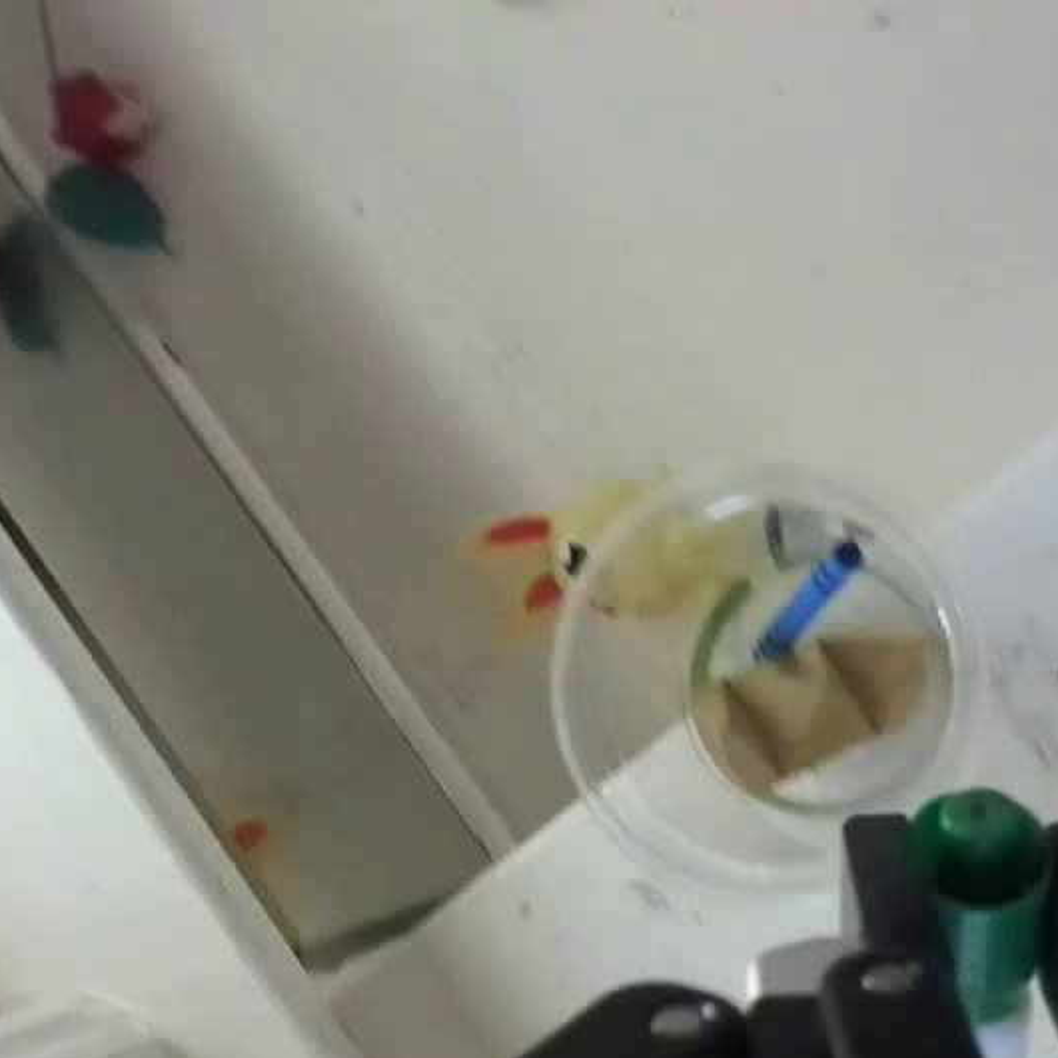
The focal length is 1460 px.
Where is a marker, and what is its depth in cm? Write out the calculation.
Position in the image: (843, 561)
Edge pixels: (759, 662), (855, 543)
Apparent size = √((855 - 759)² + (662 - 543)²) = 153 px
Actual size ≈ 4.2 cm
Depth = focal length · actual size / apparent size = 1460 · 4.2 / 153 = 40.1 cm
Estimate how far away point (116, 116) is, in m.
0.679
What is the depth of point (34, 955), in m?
0.391
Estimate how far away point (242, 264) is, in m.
0.679
